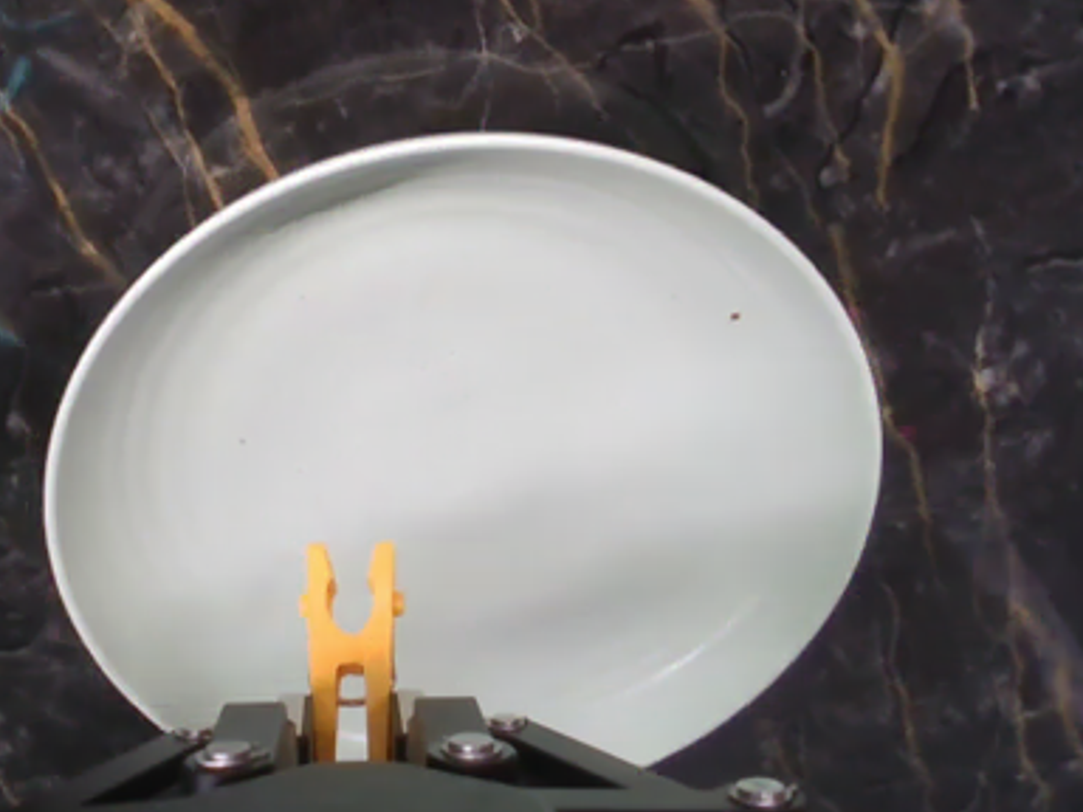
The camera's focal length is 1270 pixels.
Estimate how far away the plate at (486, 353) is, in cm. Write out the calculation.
Actual size ≈ 19.0 cm
Opposite edges: (59, 408), (878, 472)
Apparent size = √((878 − 59)² + (472 − 408)²) = 821 px
Depth = focal length × actual size / apparent size = 1270 × 19.0 / 821 = 29.4 cm
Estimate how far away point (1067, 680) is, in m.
0.38
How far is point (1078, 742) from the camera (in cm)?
39.5
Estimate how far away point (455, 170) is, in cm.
27.3
